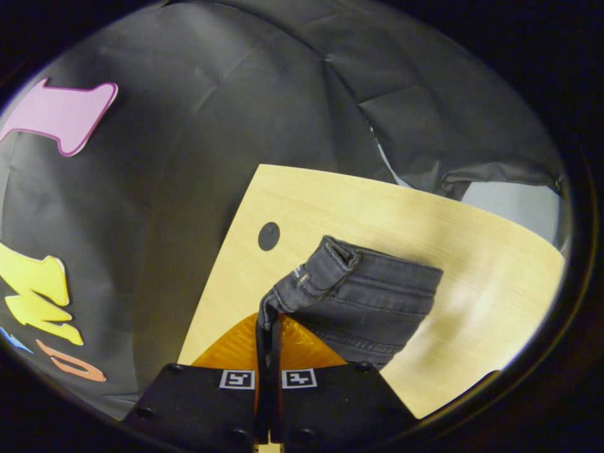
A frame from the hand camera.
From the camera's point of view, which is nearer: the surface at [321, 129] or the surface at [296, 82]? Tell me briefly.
The surface at [296, 82], by the look of it.
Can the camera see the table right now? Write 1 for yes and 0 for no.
1
